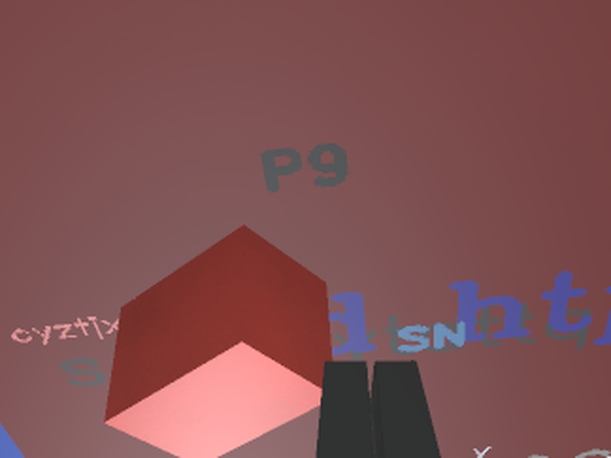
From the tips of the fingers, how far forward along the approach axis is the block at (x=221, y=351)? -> 0.9 inches.
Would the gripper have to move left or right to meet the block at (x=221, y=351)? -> Left.
